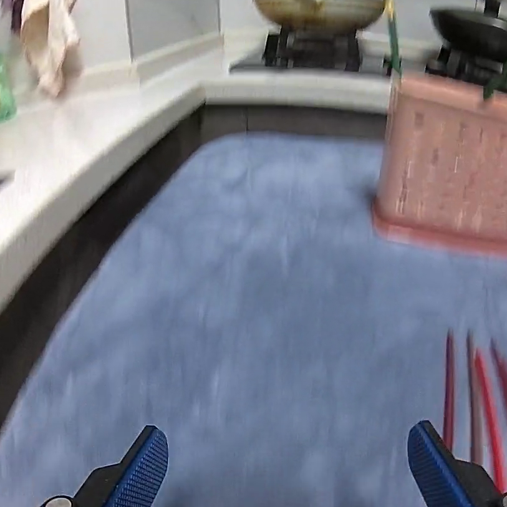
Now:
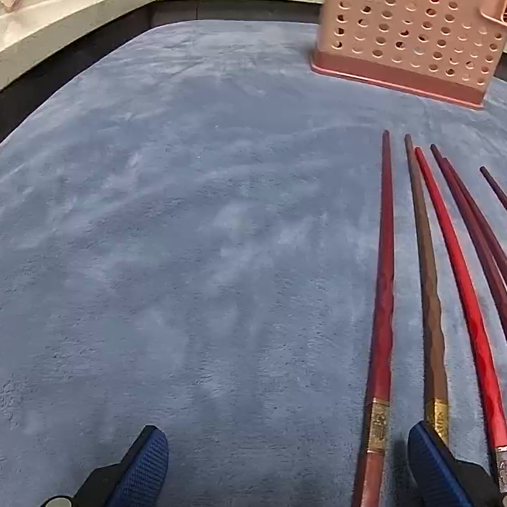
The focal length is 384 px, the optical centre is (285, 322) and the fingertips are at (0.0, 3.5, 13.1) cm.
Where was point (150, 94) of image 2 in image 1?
[218, 278]
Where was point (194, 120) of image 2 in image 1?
[268, 331]
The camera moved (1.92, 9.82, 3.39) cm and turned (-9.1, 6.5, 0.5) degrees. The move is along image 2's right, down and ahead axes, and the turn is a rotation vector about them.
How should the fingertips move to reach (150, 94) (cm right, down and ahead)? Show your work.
Match in image 1: (218, 278)
Lens distortion: too large to triangulate
Estimated depth: about 24.9 cm
Right of the camera: about -10.5 cm
Down from the camera: about -17.9 cm
Offset = (right, down, depth) - fingertips = (-10.5, -17.9, 24.9) - (0.0, 3.5, 13.1) = (-10.5, -21.4, 11.8) cm
Would the fingertips close on that exact spot? no
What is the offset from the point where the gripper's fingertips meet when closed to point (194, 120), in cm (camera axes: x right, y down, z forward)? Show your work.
Match in image 1: (268, 331)
Lens distortion: too large to triangulate
Estimated depth: about 22.6 cm
Right of the camera: about -6.0 cm
Down from the camera: about -13.5 cm
Offset = (right, down, depth) - fingertips = (-6.0, -13.5, 22.6) - (0.0, 3.5, 13.1) = (-6.0, -17.0, 9.5) cm
Would the fingertips close on that exact spot? no
